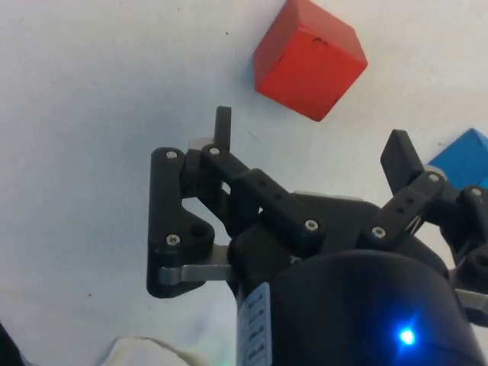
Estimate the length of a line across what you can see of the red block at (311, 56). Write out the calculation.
Physical span ≈ 6.5 cm
Edge pixels: (282, 103), (336, 18)
Apparent span = √((336 - 282)² + (103 - 18)²) = 101 px
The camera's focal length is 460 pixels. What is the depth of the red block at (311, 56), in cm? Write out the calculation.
Distance = focal length · physical span / apparent span = 460 · 6.5 / 101 = 29.6 cm
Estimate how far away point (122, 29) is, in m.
0.310
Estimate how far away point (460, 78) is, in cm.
33.8
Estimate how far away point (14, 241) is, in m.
0.456
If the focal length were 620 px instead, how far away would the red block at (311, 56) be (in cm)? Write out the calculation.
Distance = focal length · physical span / apparent span = 620 · 6.5 / 101 = 39.9 cm
